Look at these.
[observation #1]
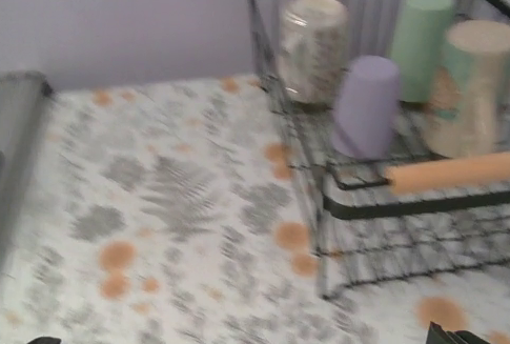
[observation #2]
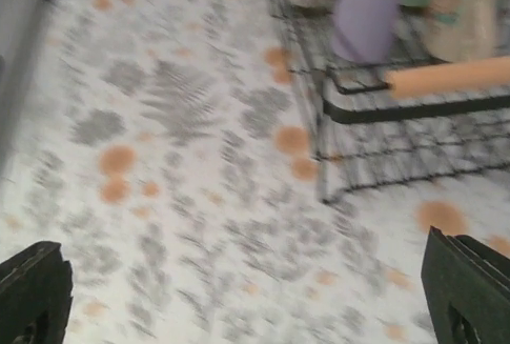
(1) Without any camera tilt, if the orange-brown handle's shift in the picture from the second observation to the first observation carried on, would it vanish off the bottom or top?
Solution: bottom
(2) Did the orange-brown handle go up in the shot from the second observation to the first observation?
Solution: no
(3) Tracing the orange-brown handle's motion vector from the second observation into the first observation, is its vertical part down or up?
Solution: down
